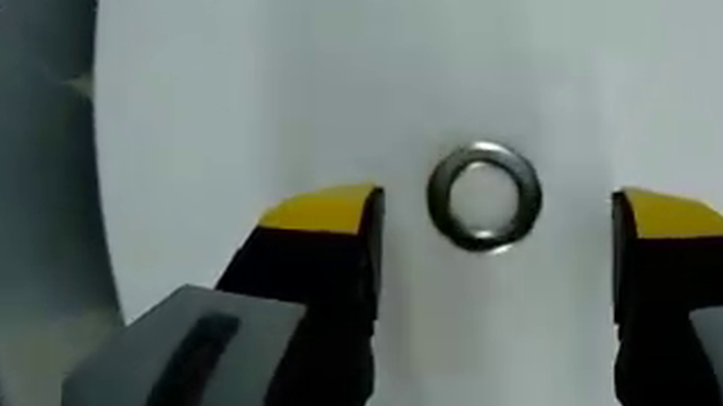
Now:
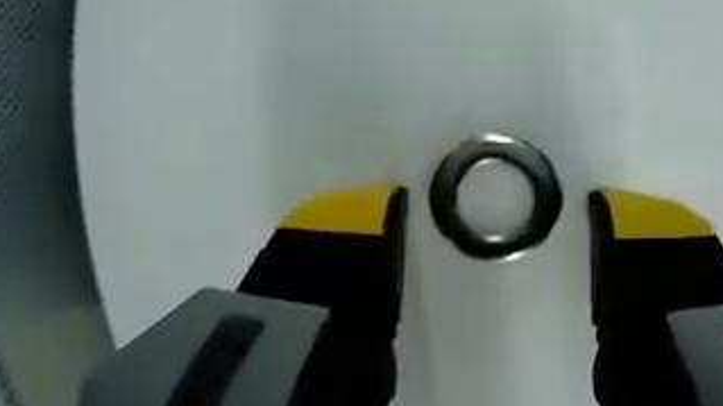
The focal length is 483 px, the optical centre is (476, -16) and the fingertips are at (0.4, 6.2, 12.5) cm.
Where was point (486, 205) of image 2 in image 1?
[476, 205]
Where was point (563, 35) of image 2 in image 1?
[544, 55]
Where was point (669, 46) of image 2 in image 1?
[640, 66]
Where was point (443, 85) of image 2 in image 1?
[437, 98]
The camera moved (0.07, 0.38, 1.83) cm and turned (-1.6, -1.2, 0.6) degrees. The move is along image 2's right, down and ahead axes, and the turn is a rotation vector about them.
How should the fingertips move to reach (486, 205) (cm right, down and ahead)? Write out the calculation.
Same point in image 1: (476, 205)
Lens distortion: large, but it mostly cancels out here
With the camera's turn undone = (476, 205) rotated by (1.6, 1.2, -0.6) degrees = (488, 189)
Shift in y = 189 - 205 = -16 px
Pixels from centre = 189 - (-16) = 205 px
Depth = (focal length · move down - pixels from centre · move ahead) / shift = (483 · 0.38 - 205 · 1.83) / (-16) = (183.54 - 375.15) / (-16) = -191.61 / (-16) = 12.0 cm
Right of the camera ≈ 0.3 cm
Down from the camera ≈ 5.9 cm
Offset = (right, down, depth) - fingertips = (0.3, 5.9, 12.0) - (0.4, 6.2, 12.5) = (-0.1, -0.3, -0.5) cm
Between the fingers? yes
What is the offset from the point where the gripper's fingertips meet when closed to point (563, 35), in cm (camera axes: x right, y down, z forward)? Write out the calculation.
Same point in image 1: (544, 55)
Lens distortion: small
With the camera's turn undone = (544, 55) rotated by (1.6, 1.2, -0.6) degrees = (555, 41)
Shift in x = 555 - 563 = -8 px, too small to triangulate
Depth by eye ≈ 13.4 cm
Right of the camera = (x - centre x) · depth / focal length = (563 - 476) · 13.4 / 483 = 2.4 cm
Down from the camera = (y - centre y) · depth / focal length = (35 - (-16)) · 13.4 / 483 = 1.4 cm
Offset = (right, down, depth) - fingertips = (2.4, 1.4, 13.4) - (0.4, 6.2, 12.5) = (2.0, -4.8, 0.9) cm
Between the fingers? no
